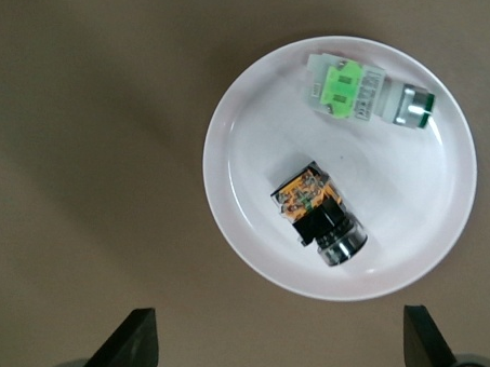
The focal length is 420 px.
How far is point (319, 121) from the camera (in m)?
0.29
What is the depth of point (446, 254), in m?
0.30
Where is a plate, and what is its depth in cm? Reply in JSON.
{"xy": [405, 180], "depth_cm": 29.3}
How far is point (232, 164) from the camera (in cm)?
30.6
